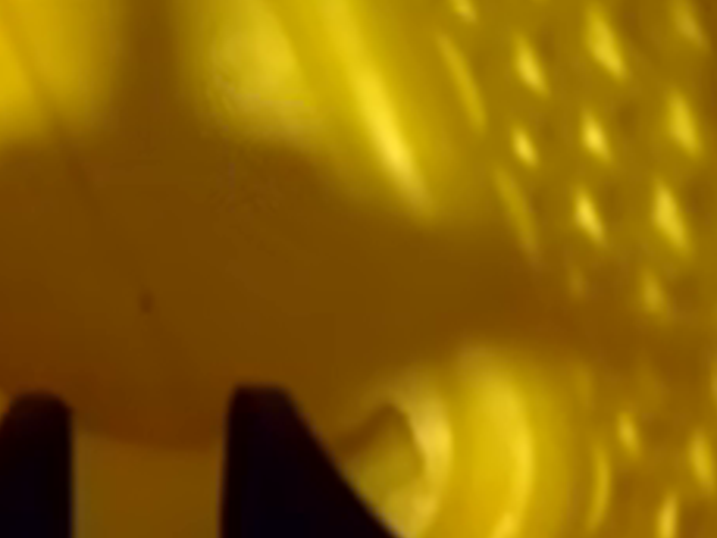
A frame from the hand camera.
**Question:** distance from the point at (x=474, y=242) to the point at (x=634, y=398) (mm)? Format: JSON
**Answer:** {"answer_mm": 40}

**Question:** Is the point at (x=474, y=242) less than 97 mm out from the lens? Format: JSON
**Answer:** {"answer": false}

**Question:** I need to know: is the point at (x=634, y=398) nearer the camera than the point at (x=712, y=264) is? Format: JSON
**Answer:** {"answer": false}

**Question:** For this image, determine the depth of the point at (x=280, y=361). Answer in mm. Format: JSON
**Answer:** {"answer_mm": 227}

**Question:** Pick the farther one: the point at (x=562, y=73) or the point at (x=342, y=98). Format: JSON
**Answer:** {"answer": "point at (x=342, y=98)"}

